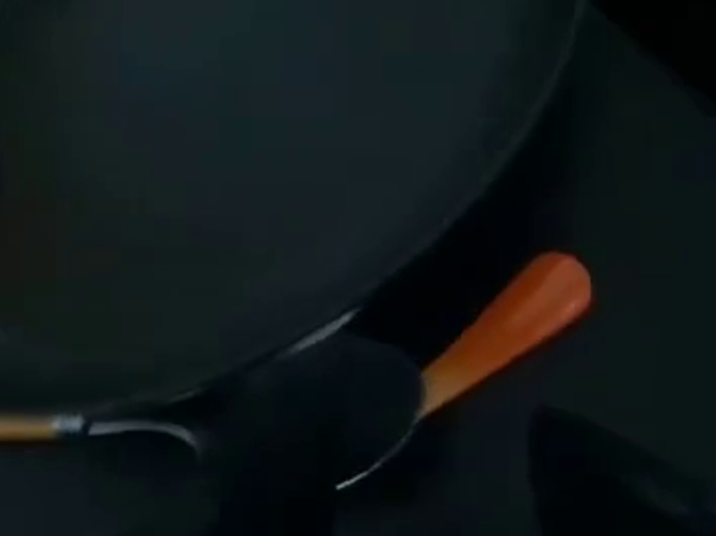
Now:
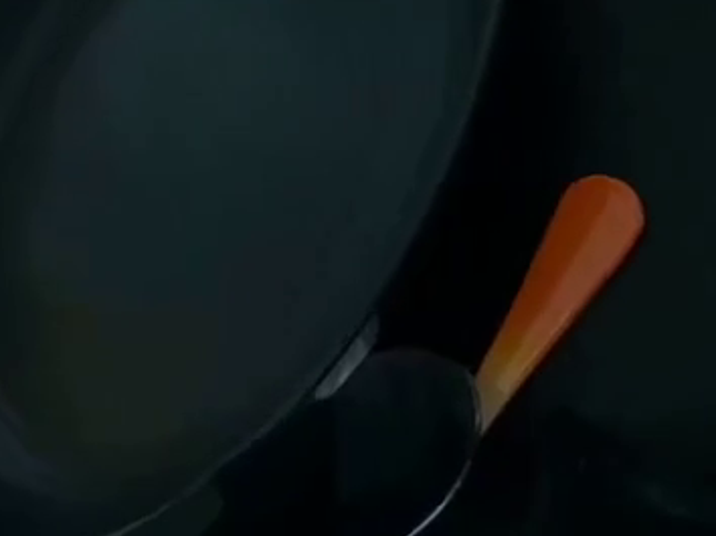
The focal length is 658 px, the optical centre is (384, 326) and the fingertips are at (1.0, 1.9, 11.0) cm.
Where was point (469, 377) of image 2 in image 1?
[418, 372]
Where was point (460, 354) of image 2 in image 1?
[412, 355]
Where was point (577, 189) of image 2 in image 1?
[542, 261]
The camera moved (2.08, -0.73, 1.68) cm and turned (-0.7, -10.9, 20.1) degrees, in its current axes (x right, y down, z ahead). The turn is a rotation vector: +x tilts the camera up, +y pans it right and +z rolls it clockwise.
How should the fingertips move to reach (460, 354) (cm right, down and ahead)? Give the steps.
Same point in image 1: (412, 355)
Lens distortion: small
With the camera's turn undone = (412, 355) rotated by (0.7, 10.9, -20.1) degrees = (545, 314)
Parallax in x = 545 - 460 = 85 px
Pixels from centre = 545 - 384 = 161 px
Depth = (focal length * move right - pixels from centre * move ahead) / parallax = (658 * 2.08 - 161 * 1.68) / 85 = (1368.64 - 270.48) / 85 = 1098.16 / 85 = 12.9 cm
Right of the camera = (x - centre x) * depth / focal length = (460 - 384) * 12.9 / 658 = 1.5 cm
Down from the camera = (y - centre y) * depth / focal length = (354 - 326) * 12.9 / 658 = 0.5 cm
From the fingertips = (right, down, depth) - fingertips = (1.5, 0.5, 12.9) - (1.0, 1.9, 11.0) = (0.5, -1.4, 1.9) cm
Would the fingertips close on that exact spot? no
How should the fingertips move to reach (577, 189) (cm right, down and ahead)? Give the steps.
Same point in image 1: (542, 261)
Lens distortion: small
With the camera's turn undone = (542, 261) rotated by (0.7, 10.9, -20.1) degrees = (644, 172)
Parallax in x = 644 - 577 = 67 px
Pixels from centre = 644 - 384 = 260 px
Depth = (focal length * move right - pixels from centre * move ahead) / parallax = (658 * 2.08 - 260 * 1.68) / 67 = (1368.64 - 436.8) / 67 = 931.84 / 67 = 13.9 cm
Right of the camera = (x - centre x) * depth / focal length = (577 - 384) * 13.9 / 658 = 4.1 cm
Down from the camera = (y - centre y) * depth / focal length = (189 - 326) * 13.9 / 658 = -2.9 cm
From the fingertips = (right, down, depth) - fingertips = (4.1, -2.9, 13.9) - (1.0, 1.9, 11.0) = (3.1, -4.8, 2.9) cm
Would the fingertips close on that exact spot? no
